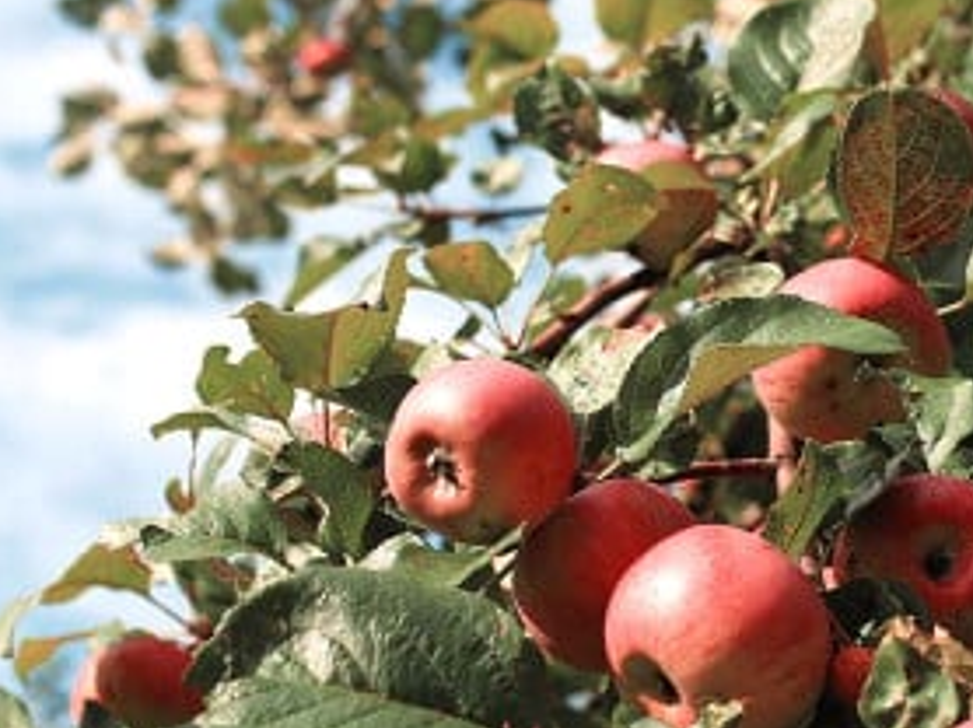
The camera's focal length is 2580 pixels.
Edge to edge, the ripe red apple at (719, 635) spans 0.064m.
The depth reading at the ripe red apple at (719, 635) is 0.713m.
